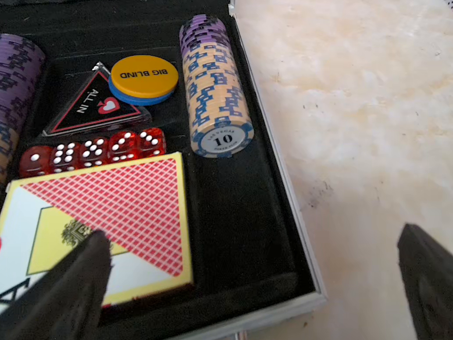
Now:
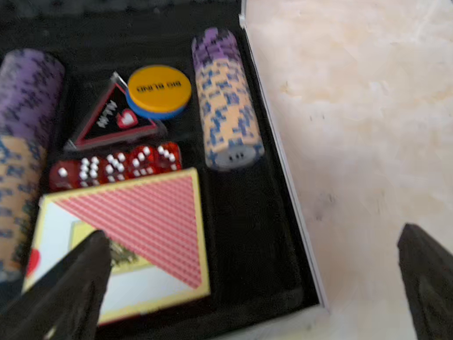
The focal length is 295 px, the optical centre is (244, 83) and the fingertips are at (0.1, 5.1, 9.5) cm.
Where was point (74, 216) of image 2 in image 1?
[44, 201]
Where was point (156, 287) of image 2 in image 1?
[131, 275]
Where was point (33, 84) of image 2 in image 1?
[8, 66]
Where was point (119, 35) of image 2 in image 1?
[104, 22]
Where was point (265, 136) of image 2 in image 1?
[255, 120]
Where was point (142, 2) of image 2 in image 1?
out of view
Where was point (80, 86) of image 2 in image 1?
[61, 74]
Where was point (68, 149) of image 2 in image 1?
[43, 135]
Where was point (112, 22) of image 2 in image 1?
[97, 9]
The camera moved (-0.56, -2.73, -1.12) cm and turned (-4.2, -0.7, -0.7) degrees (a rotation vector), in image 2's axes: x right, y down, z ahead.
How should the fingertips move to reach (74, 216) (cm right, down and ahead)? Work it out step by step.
Match in image 1: (44, 201)
Lens distortion: small
With the camera's turn undone = (44, 201) rotated by (4.2, 0.7, 0.7) degrees = (53, 173)
Shift in y = 173 − 216 = -43 px
Pixels from centre = 173 − 83 = 90 px
Depth = (focal length × move down − pixels from centre × move ahead) ÷ shift = (295 × (-2.73) − 90 × (-1.12)) ÷ (-43) = (-805.35 − (-100.8)) ÷ (-43) = -704.55 ÷ (-43) = 16.4 cm
Right of the camera ≈ -9.5 cm
Down from the camera ≈ 6.9 cm
From the fingertips = (right, down, depth) − fingertips = (-9.5, 6.9, 16.4) − (0.1, 5.1, 9.5) = (-9.6, 1.8, 6.9) cm
Between the fingers? no
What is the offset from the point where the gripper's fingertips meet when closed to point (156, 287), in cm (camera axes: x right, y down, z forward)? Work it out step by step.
Match in image 1: (131, 275)
Lens distortion: small
With the camera's turn undone = (131, 275) rotated by (4.2, 0.7, 0.7) degrees = (138, 244)
Shift in y = 244 − 287 = -43 px
Pixels from centre = 244 − 83 = 161 px
Depth = (focal length × move down − pixels from centre × move ahead) ÷ shift = (295 × (-2.73) − 161 × (-1.12)) ÷ (-43) = (-805.35 − (-180.32)) ÷ (-43) = -625.03 ÷ (-43) = 14.5 cm
Right of the camera ≈ -4.3 cm
Down from the camera ≈ 9.4 cm
From the fingertips = (right, down, depth) − fingertips = (-4.3, 9.4, 14.5) − (0.1, 5.1, 9.5) = (-4.4, 4.3, 5.0) cm
Between the fingers? no
